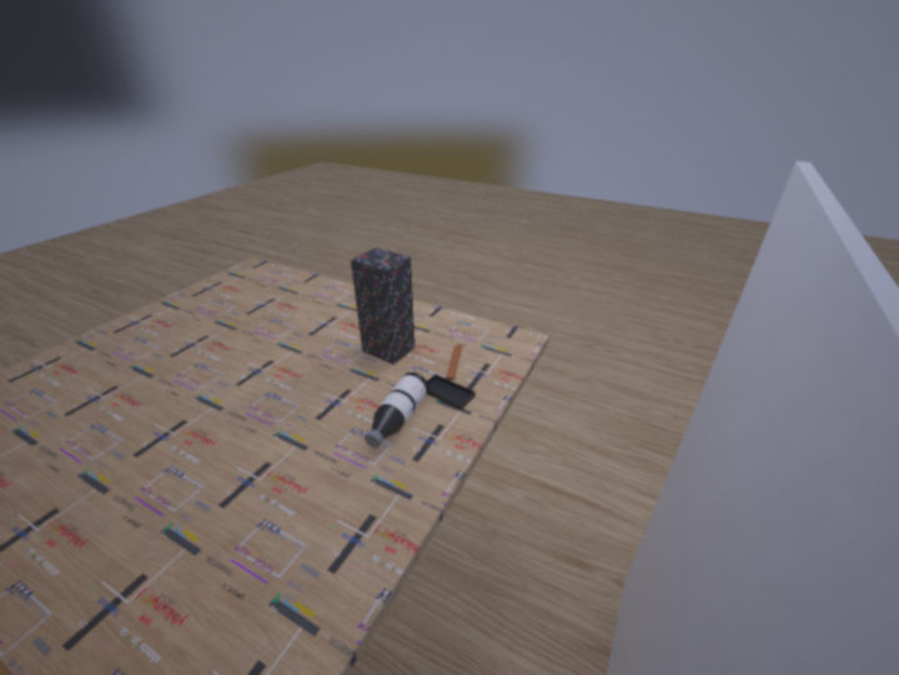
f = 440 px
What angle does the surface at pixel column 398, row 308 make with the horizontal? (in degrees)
90
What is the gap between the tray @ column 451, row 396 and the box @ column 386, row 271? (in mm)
103
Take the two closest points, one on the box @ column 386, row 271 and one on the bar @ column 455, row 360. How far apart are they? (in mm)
90
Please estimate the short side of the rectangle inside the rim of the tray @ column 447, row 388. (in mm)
46
